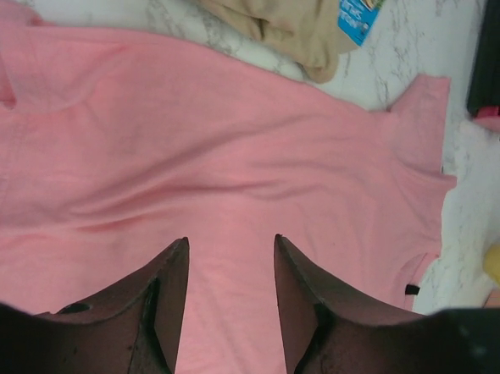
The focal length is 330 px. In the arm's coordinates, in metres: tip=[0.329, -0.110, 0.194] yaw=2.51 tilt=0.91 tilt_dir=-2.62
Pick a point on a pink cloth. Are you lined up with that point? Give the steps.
Pink cloth: at (124, 143)
Going straight down, the gripper lands at: (143, 211)
Gap right in the image ≈ -0.016 m
Gap up in the image ≈ 0.060 m
Image right, in the arm's axes = (cos(yaw), sin(yaw)) = (cos(2.51), sin(2.51)) = (-0.807, 0.590)
Image up, in the arm's axes = (-sin(yaw), cos(yaw)) = (-0.590, -0.807)
Move = gap right × image right + gap up × image up = -0.016 × (-0.807, 0.590) + 0.060 × (-0.590, -0.807) = (-0.022, -0.058) m
Goal = tip + move = (0.329, -0.110) + (-0.022, -0.058) = (0.307, -0.168) m
Length of the move = √((-0.022)² + (-0.058)²) = 0.062 m
Lined up (within 0.02 m)? 0.062 ≥ 0.02, so no
